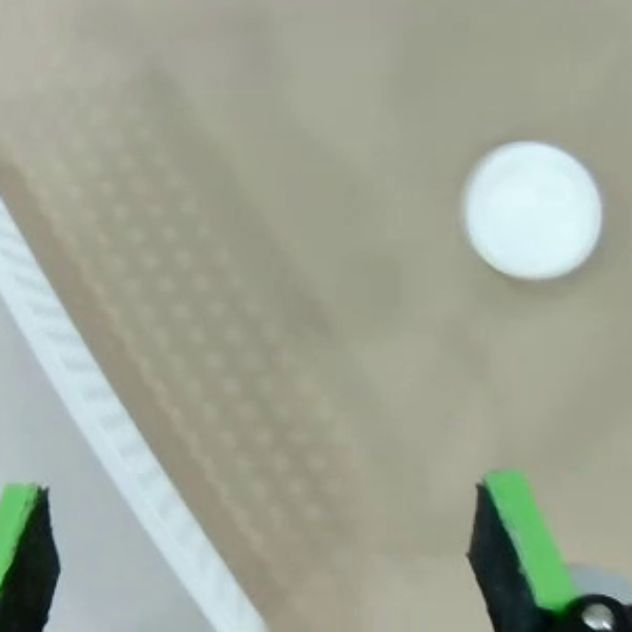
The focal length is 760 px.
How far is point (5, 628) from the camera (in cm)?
10.2
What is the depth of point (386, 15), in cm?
30.4
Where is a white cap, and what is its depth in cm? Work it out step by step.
Location: (530, 199)
Edges: (532, 142), (532, 278)
Size in pixels = 278 − 142 = 136 px
Actual size ≈ 5.4 cm
Depth = focal length × actual size ÷ size in pixels = 760 × 5.4 ÷ 136 = 30.2 cm
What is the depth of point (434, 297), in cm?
29.3
